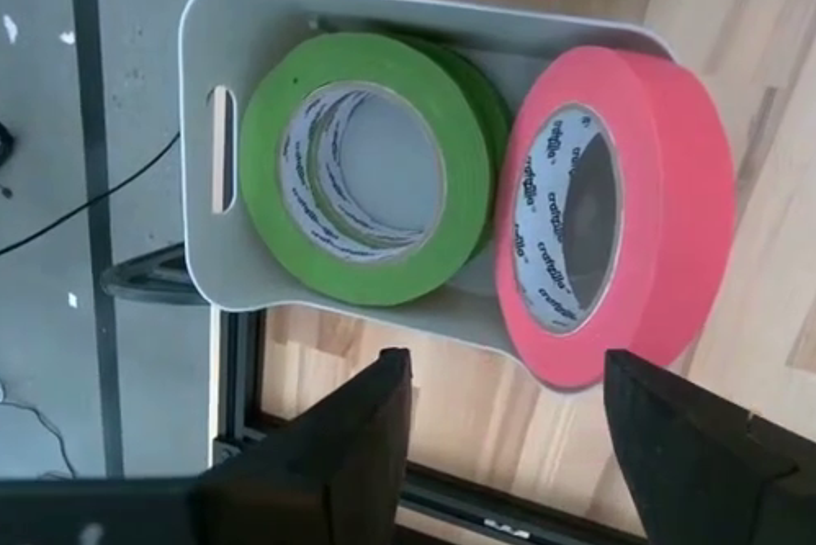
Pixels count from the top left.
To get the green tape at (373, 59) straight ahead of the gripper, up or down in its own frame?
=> The gripper should go up.
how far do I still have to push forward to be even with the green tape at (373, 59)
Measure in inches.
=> 5.6 in more.
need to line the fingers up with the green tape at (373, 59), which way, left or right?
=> Left for the green tape at (373, 59).
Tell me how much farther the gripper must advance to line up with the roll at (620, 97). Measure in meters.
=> The roll at (620, 97): 0.072 m.
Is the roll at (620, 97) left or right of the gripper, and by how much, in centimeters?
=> 3.7 cm to the right.
